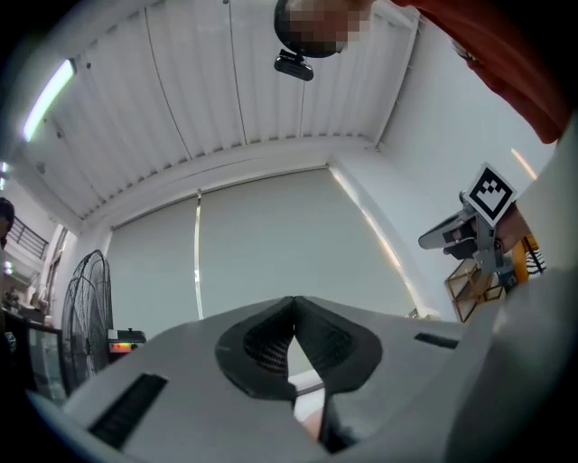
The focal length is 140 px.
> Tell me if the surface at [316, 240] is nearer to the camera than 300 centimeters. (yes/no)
Yes
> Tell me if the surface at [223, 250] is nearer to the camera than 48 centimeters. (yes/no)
No
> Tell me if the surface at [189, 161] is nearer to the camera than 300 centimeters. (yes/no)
Yes
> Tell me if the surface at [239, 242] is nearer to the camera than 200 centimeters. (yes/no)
Yes
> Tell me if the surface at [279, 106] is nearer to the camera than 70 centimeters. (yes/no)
No
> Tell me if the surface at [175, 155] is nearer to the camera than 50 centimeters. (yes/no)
No
